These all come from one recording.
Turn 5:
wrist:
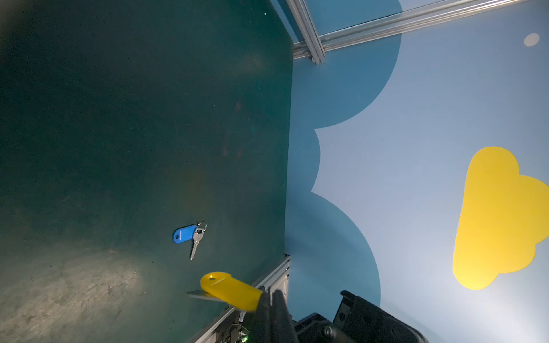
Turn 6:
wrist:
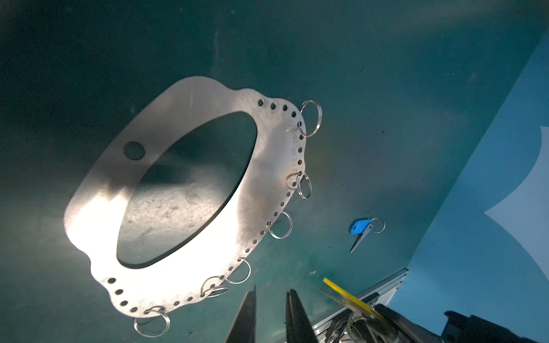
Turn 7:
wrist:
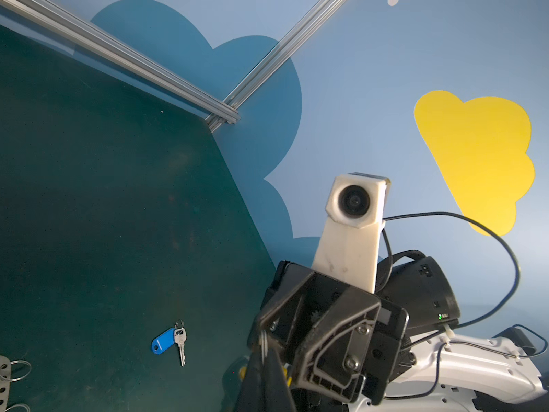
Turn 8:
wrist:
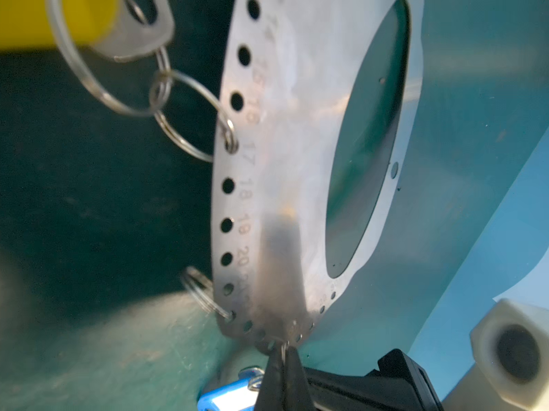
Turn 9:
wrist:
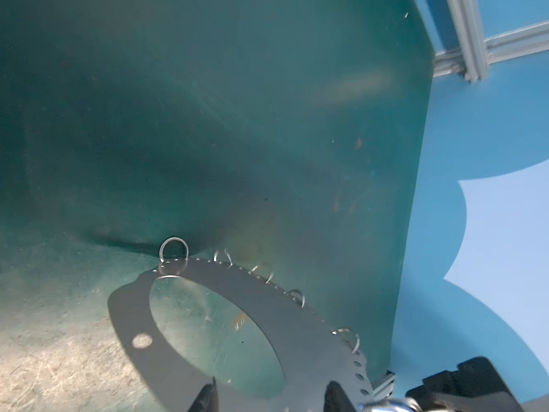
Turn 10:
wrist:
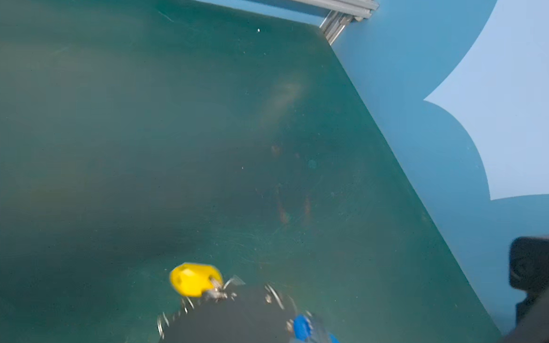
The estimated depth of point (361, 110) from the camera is 680 millimeters.
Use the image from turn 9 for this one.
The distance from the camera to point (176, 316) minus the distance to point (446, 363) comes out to -371 millimeters.
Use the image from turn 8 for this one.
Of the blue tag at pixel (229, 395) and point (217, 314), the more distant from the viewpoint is the blue tag at pixel (229, 395).
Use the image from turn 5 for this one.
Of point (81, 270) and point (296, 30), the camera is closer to point (81, 270).
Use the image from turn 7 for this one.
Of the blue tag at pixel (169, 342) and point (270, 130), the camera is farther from point (270, 130).
